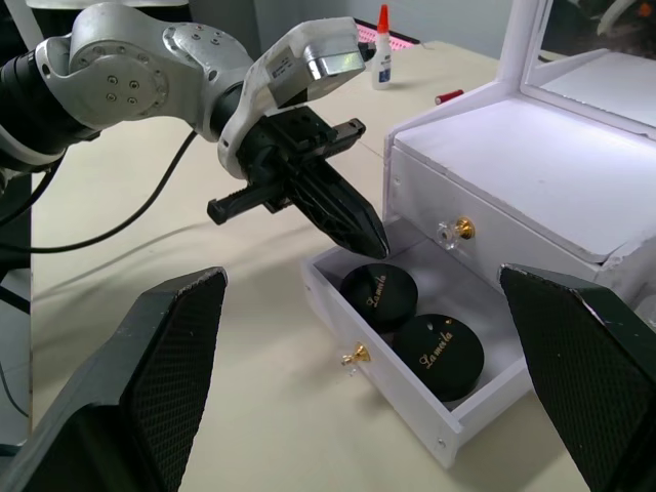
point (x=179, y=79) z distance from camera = 25.3 cm
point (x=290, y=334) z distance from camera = 30.9 cm
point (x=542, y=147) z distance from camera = 26.9 cm
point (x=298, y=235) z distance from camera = 40.1 cm
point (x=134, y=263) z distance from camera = 37.9 cm
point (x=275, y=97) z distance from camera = 21.8 cm
